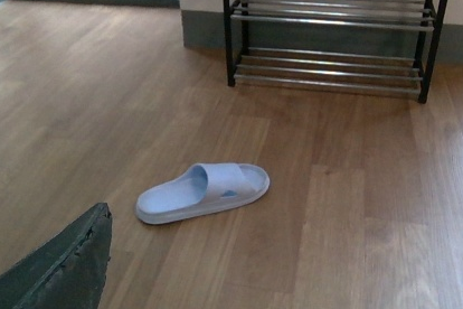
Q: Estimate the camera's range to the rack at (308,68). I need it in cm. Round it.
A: Roughly 128 cm.
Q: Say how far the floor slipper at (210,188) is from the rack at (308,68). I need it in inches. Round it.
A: About 24 in apart.
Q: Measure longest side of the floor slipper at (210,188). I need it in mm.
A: About 246 mm, I think.
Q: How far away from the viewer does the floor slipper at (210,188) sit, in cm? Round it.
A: Around 79 cm.
